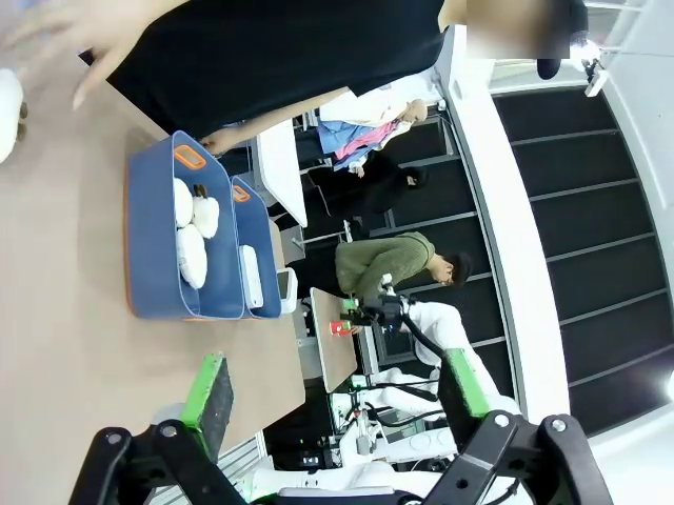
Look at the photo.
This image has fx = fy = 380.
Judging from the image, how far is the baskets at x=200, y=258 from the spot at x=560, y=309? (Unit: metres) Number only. 4.03
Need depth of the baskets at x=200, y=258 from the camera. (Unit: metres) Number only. 0.60
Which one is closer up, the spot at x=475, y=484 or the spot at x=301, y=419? spot at x=475, y=484
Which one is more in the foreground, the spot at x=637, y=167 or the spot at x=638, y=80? spot at x=638, y=80
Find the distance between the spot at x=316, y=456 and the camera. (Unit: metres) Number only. 2.12
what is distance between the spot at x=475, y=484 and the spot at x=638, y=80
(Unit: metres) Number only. 4.76
